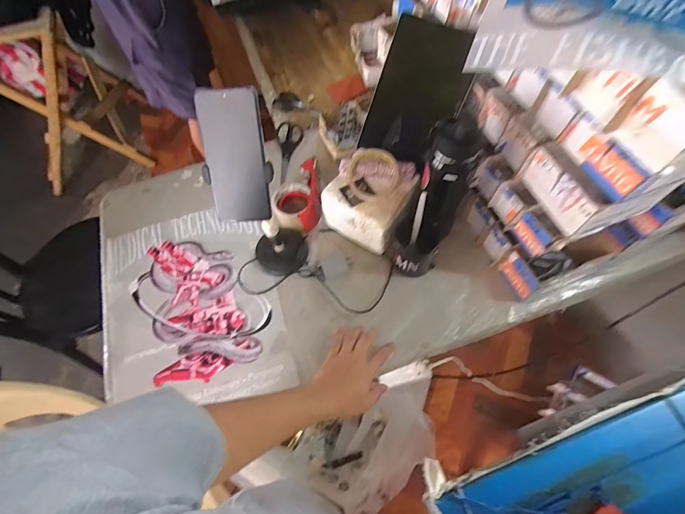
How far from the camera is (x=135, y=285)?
0.754m

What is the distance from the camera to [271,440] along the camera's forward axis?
1.454ft

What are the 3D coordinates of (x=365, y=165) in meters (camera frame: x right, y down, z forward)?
(0.042, -0.168, 0.666)

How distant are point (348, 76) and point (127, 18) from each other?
28.69 inches

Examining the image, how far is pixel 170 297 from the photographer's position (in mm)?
734

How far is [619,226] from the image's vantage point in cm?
65.4

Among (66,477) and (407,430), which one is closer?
(66,477)

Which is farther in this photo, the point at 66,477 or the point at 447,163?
the point at 447,163

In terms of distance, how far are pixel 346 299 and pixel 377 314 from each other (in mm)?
66

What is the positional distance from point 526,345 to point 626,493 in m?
1.090

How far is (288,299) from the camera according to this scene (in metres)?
0.711

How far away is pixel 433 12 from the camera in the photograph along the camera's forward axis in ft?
2.274

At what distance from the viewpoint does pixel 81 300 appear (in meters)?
1.214

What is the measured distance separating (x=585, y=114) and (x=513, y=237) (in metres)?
0.227

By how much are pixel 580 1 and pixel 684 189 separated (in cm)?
35.0

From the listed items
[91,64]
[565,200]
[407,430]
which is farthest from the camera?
[91,64]

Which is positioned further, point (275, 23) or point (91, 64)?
point (91, 64)

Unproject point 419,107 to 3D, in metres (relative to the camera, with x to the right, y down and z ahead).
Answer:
(0.155, -0.299, 0.730)

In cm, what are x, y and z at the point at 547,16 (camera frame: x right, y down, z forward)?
(23.4, -27.5, 41.5)

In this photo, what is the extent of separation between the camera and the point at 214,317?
70.8 centimetres

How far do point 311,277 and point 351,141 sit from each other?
35.2 centimetres

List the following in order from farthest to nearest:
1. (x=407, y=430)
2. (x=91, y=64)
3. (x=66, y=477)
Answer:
(x=91, y=64) > (x=407, y=430) > (x=66, y=477)

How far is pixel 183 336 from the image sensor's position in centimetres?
68.9
